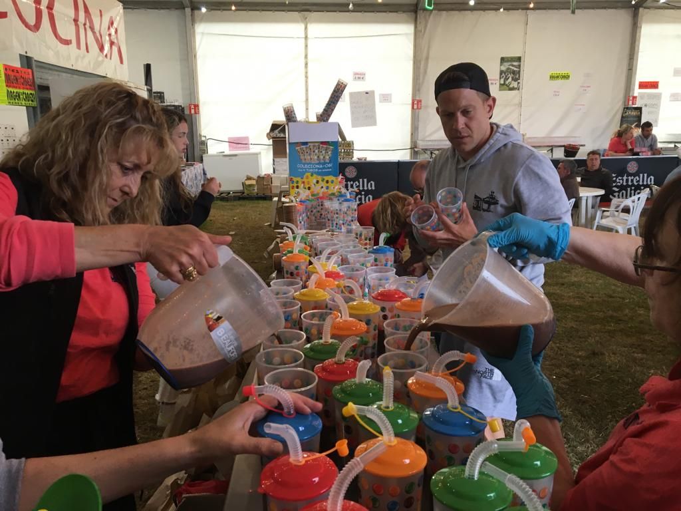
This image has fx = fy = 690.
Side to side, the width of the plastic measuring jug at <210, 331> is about 0.152 meters.
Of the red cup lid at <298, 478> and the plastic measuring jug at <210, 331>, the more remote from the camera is the plastic measuring jug.
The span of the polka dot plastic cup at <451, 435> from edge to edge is 0.084 meters.
